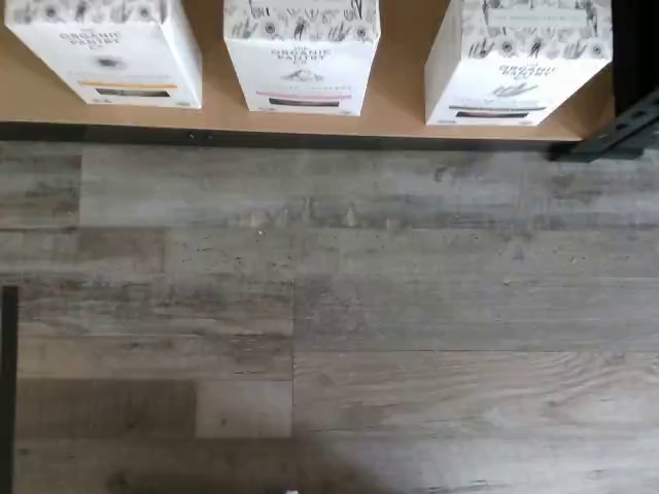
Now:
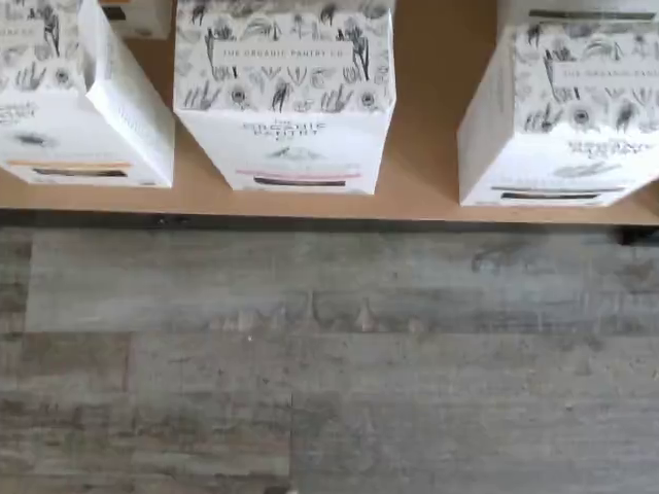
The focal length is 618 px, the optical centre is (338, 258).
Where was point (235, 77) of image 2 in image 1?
[267, 15]
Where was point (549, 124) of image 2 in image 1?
[485, 51]
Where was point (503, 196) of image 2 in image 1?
[457, 115]
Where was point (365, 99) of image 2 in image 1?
[359, 32]
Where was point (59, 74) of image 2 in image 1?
[142, 11]
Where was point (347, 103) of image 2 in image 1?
[347, 35]
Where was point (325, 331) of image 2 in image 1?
[320, 227]
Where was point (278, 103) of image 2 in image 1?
[298, 34]
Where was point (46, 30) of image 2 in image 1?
out of view
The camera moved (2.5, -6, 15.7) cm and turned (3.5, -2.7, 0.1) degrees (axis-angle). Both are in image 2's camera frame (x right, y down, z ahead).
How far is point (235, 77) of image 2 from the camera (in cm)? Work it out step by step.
In image 1: (267, 15)
Lens distortion: small
Corrected for the turn = (267, 15) rotated by (-3.5, 2.7, -0.1) degrees = (297, 59)
Parallax in x = 297 − 235 = 62 px
Pixels from centre = 297 − 338 = -41 px
Depth = (focal length × move right − pixels from centre × move ahead) ÷ parallax = (618 × 2.5 − (-41) × 15.7) ÷ 62 = (1545 − (-643.7)) ÷ 62 = 2188.7 ÷ 62 = 35.3 cm
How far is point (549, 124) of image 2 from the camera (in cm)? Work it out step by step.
In image 1: (485, 51)
Lens distortion: small
Corrected for the turn = (485, 51) rotated by (-3.5, 2.7, -0.1) degrees = (513, 90)
Parallax in x = 513 − 549 = -36 px
Pixels from centre = 513 − 338 = 175 px
Depth = (focal length × move right − pixels from centre × move ahead) ÷ parallax = (618 × 2.5 − 175 × 15.7) ÷ (-36) = (1545 − 2747.5) ÷ (-36) = -1202.5 ÷ (-36) = 33.4 cm
